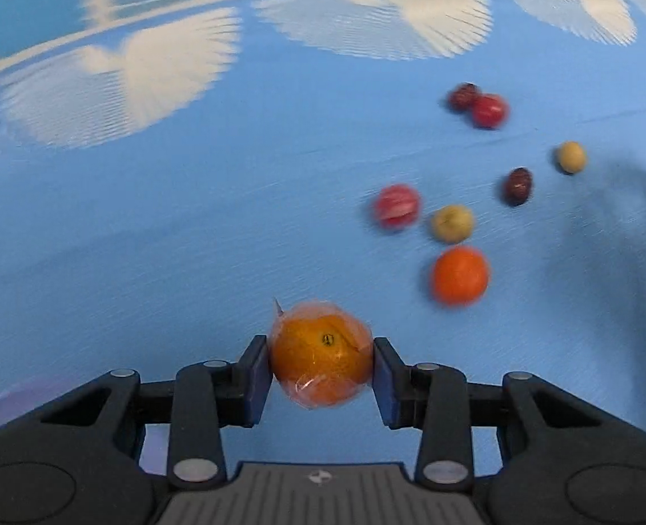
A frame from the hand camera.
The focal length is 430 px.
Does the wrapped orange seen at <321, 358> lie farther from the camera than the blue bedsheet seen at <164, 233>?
nope
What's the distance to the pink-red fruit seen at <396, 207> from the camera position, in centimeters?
About 27.5 centimeters.
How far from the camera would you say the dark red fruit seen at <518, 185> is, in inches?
It's 11.2 inches away.
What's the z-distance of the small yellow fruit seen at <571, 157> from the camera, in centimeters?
Estimated at 30.2 centimeters.
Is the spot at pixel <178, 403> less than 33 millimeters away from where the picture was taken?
nope
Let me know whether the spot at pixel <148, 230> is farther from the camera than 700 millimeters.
nope
